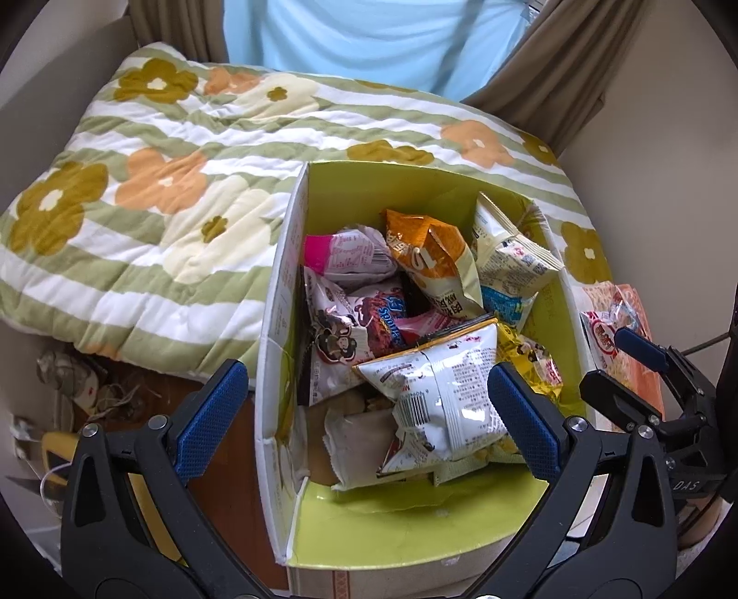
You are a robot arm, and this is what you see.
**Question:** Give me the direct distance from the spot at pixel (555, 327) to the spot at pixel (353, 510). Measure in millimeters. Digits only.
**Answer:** 274

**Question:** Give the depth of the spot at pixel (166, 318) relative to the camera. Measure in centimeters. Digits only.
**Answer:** 44.5

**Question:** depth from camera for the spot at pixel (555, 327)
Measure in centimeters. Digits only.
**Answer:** 25.2

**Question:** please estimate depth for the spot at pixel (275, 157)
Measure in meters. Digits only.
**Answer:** 0.684

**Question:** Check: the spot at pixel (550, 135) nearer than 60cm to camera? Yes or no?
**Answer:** No

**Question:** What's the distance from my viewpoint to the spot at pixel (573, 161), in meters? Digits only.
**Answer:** 1.071

